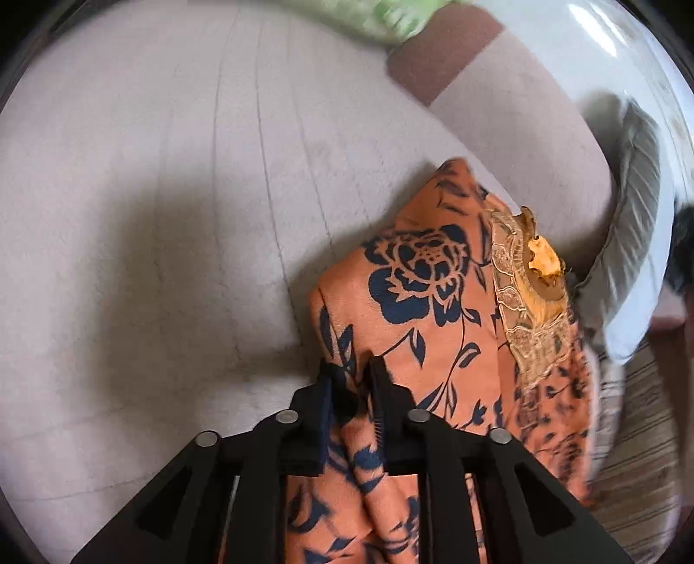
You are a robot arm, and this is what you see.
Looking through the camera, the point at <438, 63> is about 11.0 inches away.
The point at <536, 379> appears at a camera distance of 9.2 inches.
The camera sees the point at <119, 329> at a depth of 4.1 inches.
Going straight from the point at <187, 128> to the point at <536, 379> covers 15.8 inches.
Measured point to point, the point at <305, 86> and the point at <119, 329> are 10.1 inches apart.
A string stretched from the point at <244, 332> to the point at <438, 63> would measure 16.7 inches.
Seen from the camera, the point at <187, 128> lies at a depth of 5.8 inches.
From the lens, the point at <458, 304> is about 6.5 inches away.
